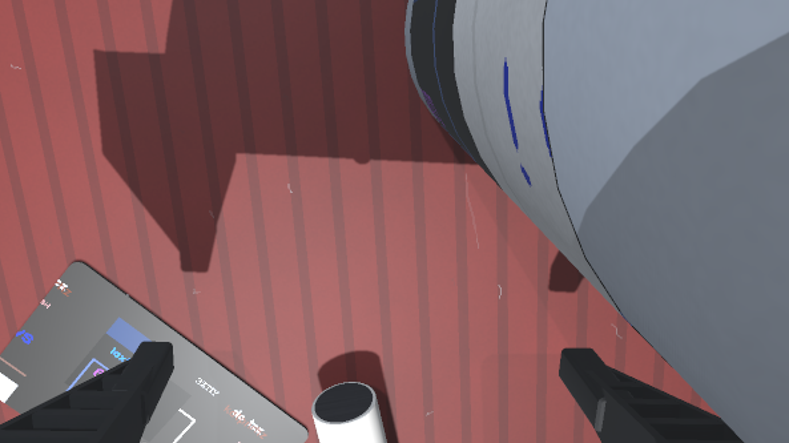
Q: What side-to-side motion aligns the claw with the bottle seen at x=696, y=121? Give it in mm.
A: right 5
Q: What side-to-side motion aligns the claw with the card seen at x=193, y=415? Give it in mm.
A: left 50
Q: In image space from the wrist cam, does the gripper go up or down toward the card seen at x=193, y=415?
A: down
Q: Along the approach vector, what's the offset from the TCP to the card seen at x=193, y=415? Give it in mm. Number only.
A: 25
